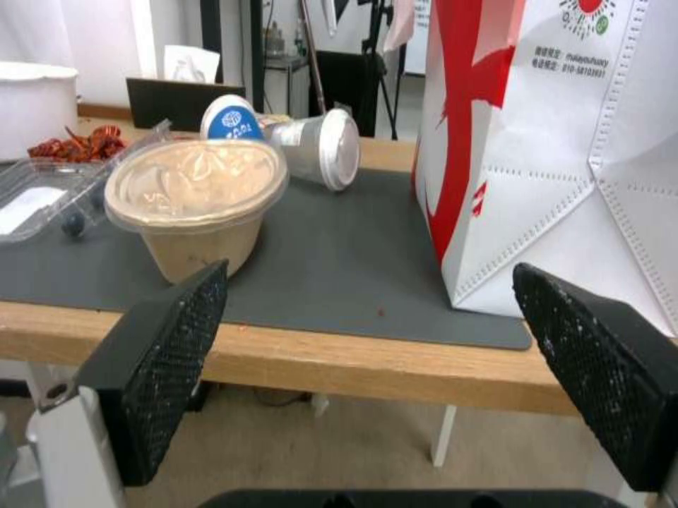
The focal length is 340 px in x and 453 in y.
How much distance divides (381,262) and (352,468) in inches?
36.85

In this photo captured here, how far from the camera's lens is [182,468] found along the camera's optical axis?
1070 millimetres

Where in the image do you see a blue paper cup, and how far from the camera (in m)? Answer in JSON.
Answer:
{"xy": [229, 119], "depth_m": 0.497}

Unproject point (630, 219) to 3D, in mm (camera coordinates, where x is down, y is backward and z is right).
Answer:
(-20, -252, 217)

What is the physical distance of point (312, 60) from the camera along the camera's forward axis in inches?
99.82

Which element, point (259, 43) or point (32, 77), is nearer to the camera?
point (32, 77)

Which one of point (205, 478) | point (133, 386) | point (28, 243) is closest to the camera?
point (133, 386)

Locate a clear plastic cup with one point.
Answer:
(322, 149)

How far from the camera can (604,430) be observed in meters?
0.08

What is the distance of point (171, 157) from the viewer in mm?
358

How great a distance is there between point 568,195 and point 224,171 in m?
0.31

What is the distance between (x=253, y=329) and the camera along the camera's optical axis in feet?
0.83

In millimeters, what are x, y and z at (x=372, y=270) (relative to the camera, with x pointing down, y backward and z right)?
(12, -336, 32)

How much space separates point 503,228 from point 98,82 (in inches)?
36.60

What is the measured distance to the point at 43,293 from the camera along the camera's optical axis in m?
0.28

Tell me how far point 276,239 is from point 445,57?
0.22 meters

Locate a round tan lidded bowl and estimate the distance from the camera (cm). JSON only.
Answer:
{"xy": [194, 193], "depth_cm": 33.6}

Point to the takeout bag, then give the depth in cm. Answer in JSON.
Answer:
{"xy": [558, 155], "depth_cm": 24.3}

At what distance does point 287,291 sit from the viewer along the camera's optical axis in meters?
0.30

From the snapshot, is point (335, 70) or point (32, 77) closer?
point (32, 77)

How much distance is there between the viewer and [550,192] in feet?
0.82
